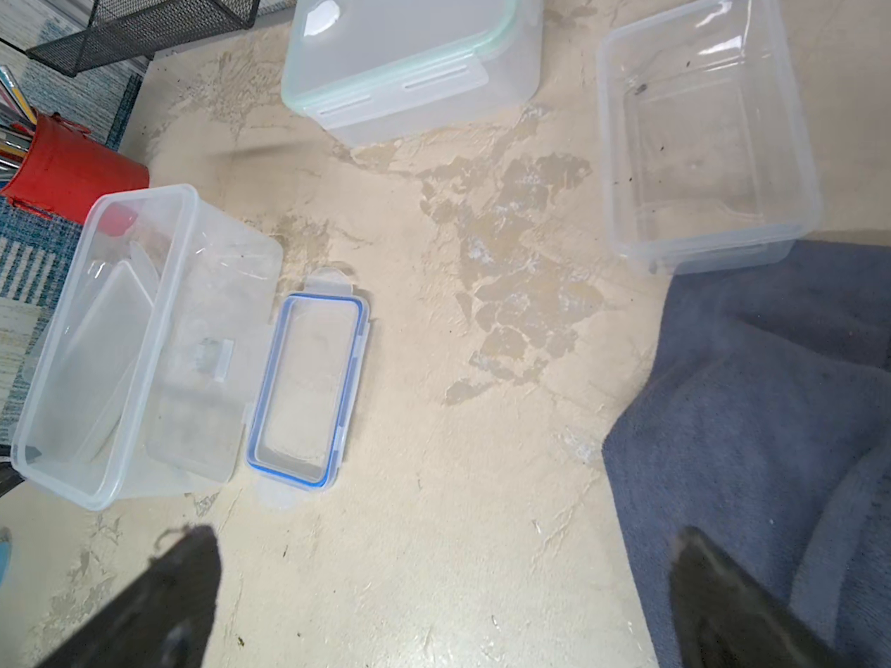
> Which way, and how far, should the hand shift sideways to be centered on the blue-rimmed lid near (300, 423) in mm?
left 116
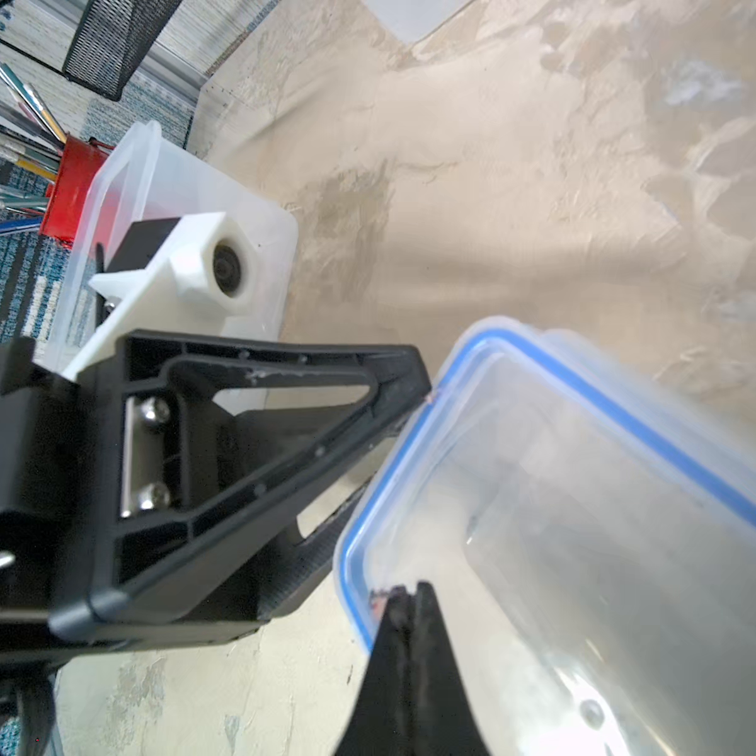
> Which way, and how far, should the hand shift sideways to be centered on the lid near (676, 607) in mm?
right 71
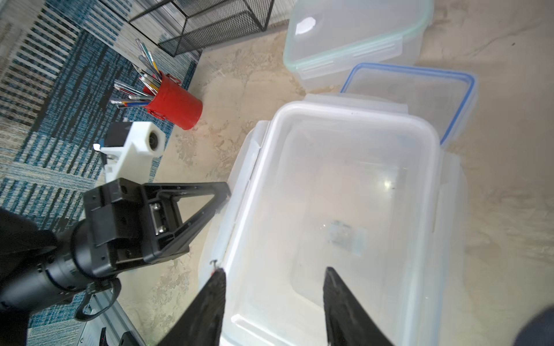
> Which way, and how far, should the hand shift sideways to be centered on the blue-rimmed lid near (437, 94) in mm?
right 216
